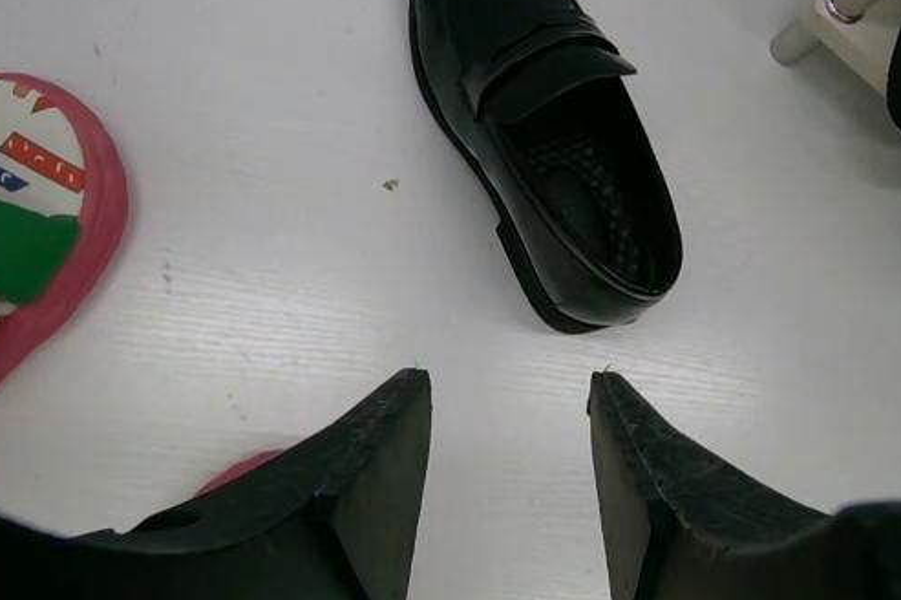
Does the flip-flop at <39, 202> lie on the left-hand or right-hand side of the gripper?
left
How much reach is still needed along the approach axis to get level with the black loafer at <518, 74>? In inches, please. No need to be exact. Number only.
10
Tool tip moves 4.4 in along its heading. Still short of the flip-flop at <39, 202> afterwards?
Yes
